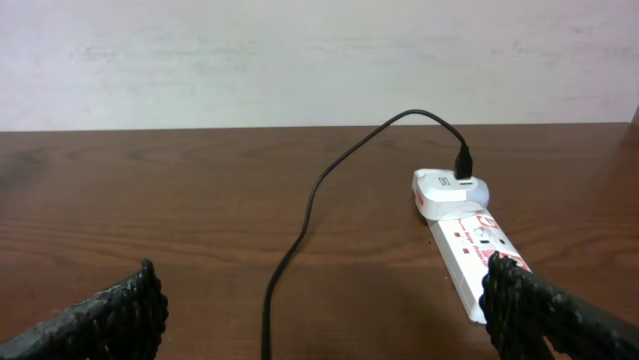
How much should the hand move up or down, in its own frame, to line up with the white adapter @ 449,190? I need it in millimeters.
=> 75 millimeters down
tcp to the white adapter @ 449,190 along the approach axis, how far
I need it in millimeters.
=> 220 millimeters
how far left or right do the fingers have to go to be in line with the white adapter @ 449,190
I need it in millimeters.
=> 133 millimeters to the right
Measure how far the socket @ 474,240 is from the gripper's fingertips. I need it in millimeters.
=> 254 millimeters
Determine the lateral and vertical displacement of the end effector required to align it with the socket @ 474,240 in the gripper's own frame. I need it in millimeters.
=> 146 millimeters to the right; 106 millimeters down
